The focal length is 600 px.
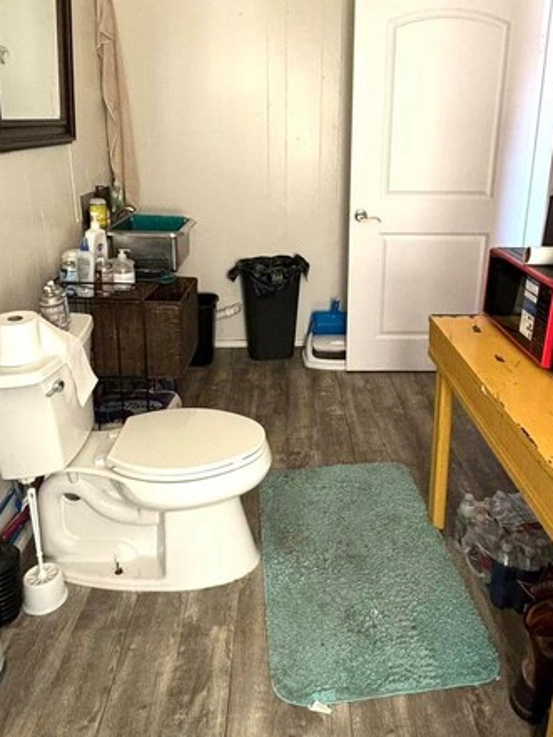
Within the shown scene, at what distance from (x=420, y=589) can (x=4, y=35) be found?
210cm

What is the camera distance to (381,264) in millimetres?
3116

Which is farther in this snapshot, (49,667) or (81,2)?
(81,2)

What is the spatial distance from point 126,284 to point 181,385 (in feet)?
3.02

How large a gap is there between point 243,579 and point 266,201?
7.12 ft

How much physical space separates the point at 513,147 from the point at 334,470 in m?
1.83

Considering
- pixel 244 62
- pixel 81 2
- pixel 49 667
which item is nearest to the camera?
pixel 49 667

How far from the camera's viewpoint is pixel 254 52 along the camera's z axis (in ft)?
10.2

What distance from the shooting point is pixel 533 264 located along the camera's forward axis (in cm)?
170

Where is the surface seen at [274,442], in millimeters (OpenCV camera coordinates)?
(5, 303, 2712)

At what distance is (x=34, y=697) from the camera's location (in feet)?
5.32

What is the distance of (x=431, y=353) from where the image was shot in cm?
197

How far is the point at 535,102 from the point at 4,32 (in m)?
2.35

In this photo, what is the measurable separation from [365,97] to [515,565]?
2.17 meters

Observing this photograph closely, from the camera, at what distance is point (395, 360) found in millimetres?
3311

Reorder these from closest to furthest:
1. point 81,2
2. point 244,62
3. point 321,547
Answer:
point 321,547 → point 81,2 → point 244,62

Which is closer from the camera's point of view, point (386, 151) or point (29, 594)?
point (29, 594)

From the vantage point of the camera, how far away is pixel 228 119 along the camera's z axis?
3.24m

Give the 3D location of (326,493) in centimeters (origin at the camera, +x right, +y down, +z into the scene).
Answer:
(20, 45, 234)

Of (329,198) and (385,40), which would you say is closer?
(385,40)

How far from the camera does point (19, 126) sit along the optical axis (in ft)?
6.40

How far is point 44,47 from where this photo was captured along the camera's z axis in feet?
6.94

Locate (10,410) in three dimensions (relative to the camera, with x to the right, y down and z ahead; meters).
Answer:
(-0.69, 0.10, 1.68)
